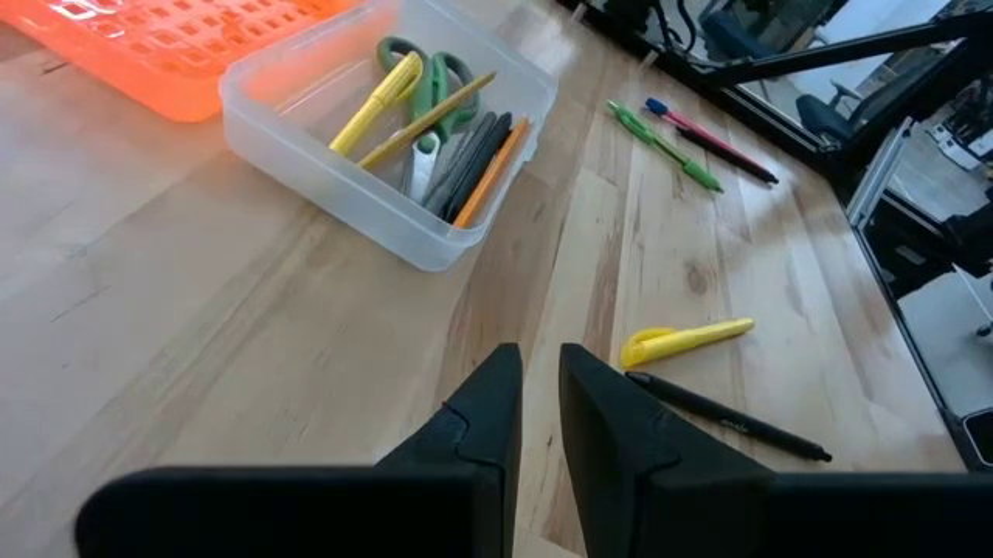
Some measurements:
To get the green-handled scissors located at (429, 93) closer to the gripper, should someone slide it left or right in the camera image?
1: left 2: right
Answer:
2
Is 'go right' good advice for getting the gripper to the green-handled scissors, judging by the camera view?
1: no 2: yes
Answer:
1
